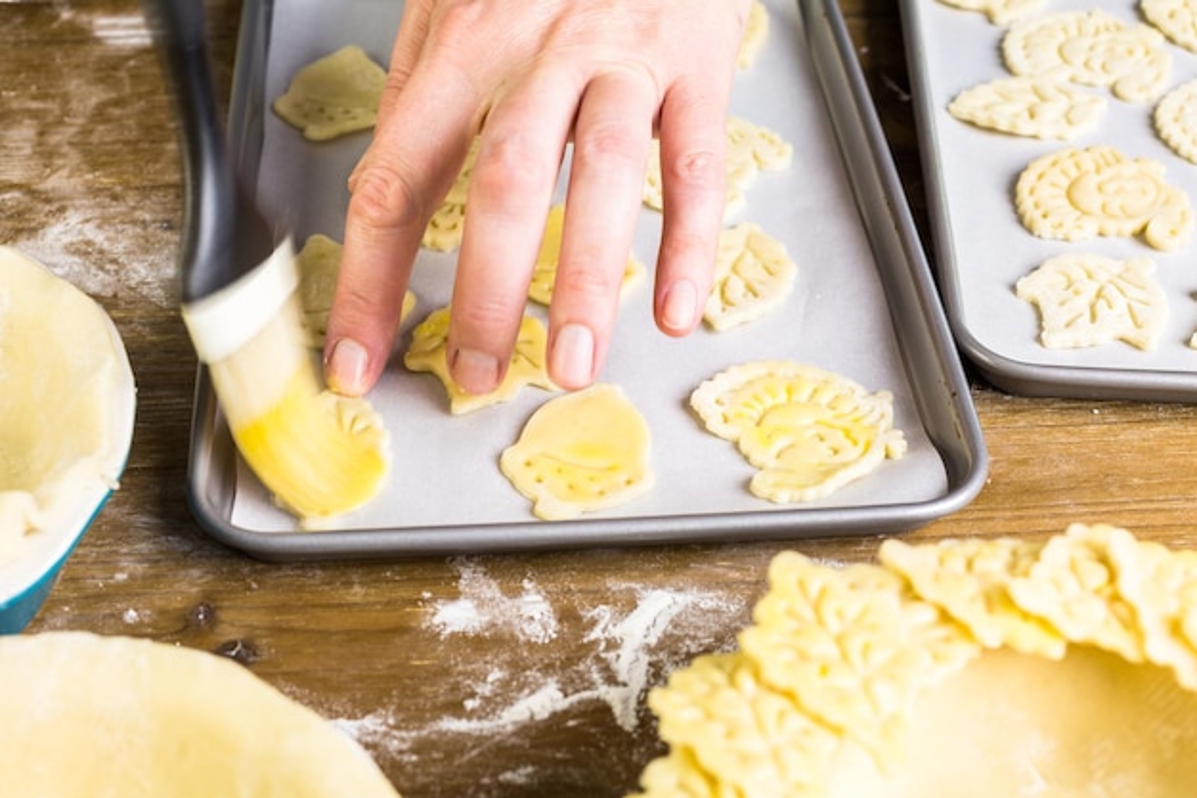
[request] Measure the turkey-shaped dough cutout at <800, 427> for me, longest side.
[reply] 0.06 meters
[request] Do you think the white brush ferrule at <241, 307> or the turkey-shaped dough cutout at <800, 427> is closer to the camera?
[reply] the white brush ferrule
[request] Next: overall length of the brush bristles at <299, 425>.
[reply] 0.05 meters
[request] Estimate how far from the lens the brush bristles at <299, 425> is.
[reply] 0.56 meters
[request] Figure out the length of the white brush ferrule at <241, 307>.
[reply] 0.03 meters
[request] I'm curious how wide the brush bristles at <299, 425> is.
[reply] 0.04 meters
